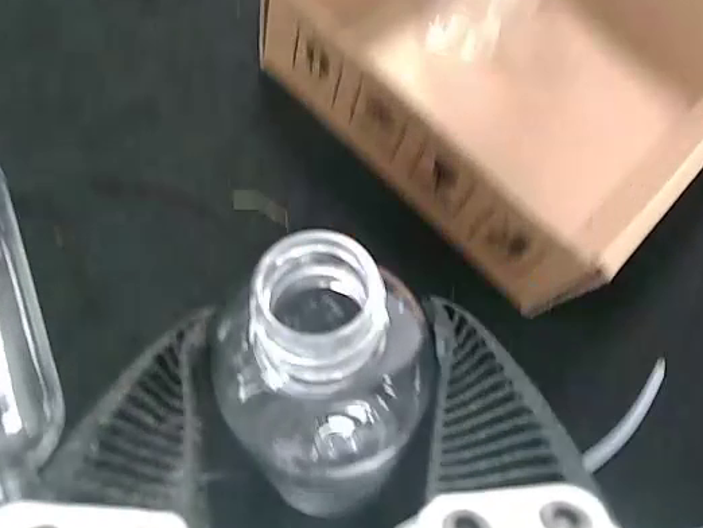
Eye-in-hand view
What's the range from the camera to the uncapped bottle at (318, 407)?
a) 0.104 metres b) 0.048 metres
a
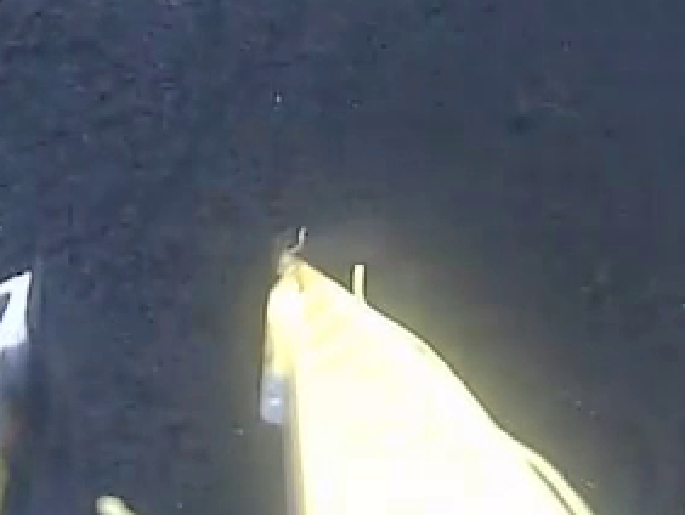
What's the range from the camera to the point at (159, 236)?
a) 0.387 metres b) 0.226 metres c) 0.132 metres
b
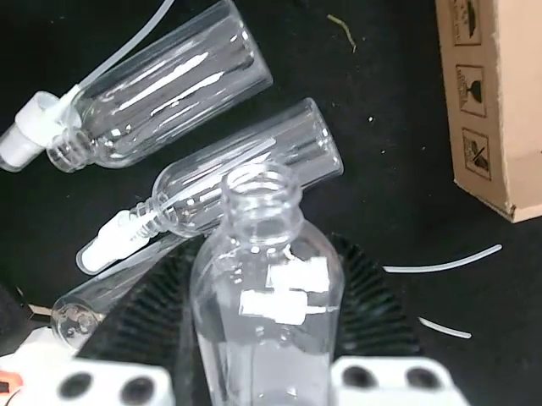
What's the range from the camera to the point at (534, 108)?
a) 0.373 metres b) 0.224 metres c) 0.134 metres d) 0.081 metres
b
